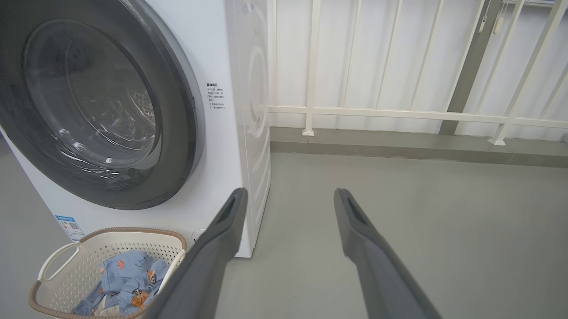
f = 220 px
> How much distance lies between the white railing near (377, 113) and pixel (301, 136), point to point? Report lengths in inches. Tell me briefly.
The distance is about 16.7 inches.
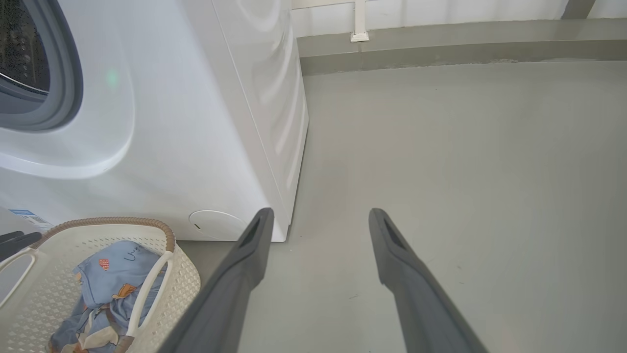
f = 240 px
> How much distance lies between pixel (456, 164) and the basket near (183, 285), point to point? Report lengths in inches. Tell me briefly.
The distance is about 22.8 inches.
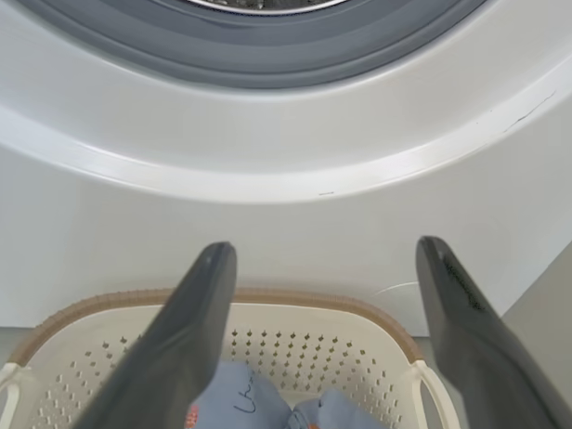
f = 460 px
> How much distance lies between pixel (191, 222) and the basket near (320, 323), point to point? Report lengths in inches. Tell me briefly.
The distance is about 5.3 inches.
